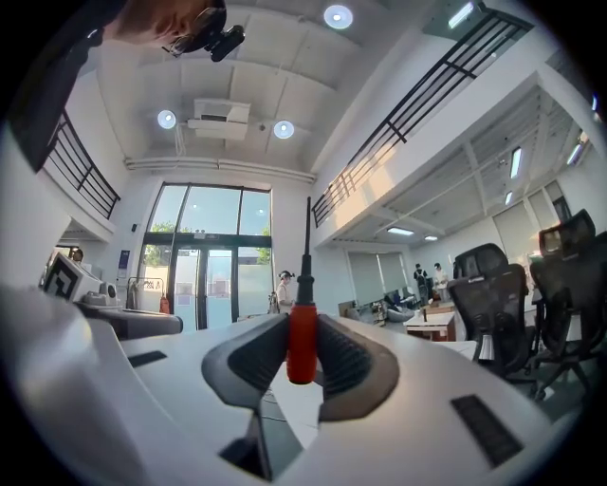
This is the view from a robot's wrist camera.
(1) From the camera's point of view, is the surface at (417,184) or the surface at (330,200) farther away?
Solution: the surface at (330,200)
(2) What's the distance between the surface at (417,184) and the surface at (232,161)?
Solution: 4.76 m
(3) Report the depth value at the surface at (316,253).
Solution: 4.17 m
